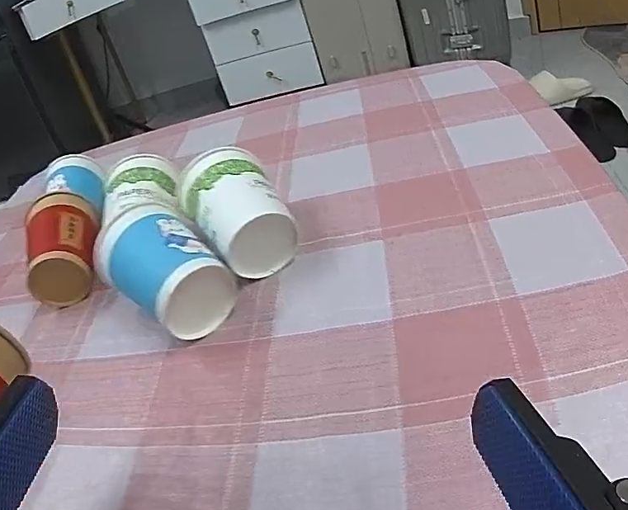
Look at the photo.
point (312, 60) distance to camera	66.6 in.
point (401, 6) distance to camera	58.7 in.
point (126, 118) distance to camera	91.3 in.
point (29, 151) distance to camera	79.1 in.
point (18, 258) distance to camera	19.7 in.
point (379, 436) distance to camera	9.5 in.
